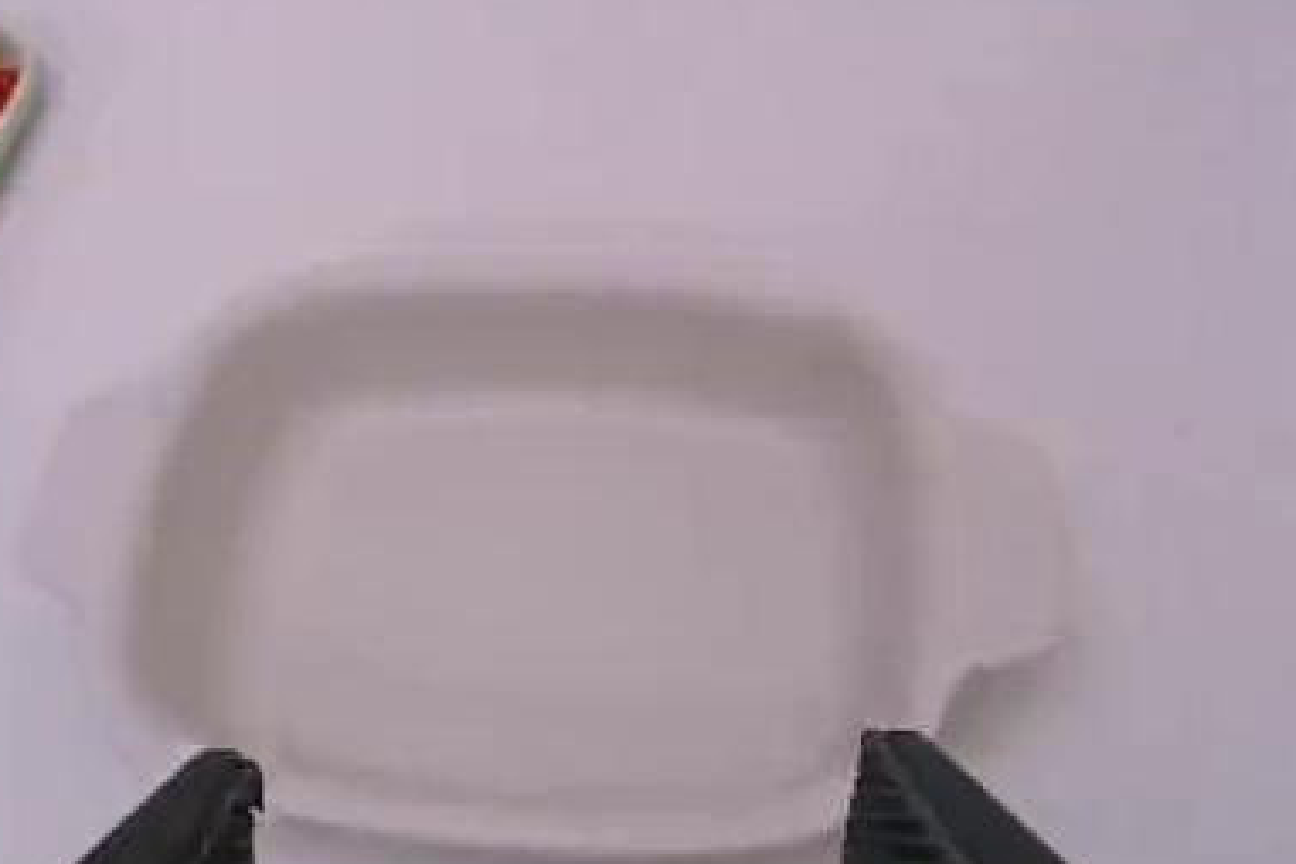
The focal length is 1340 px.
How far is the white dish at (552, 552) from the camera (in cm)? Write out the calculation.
Actual span ≈ 21.8 cm
Edge pixels: (131, 555), (1062, 592)
Span in pixels = √((1062 - 131)² + (592 - 555)²) = 932 px
Depth = focal length · actual span / span in pixels = 1340 · 21.8 / 932 = 31.3 cm
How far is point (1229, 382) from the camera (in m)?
0.35
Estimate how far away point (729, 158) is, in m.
0.42
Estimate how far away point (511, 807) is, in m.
0.31
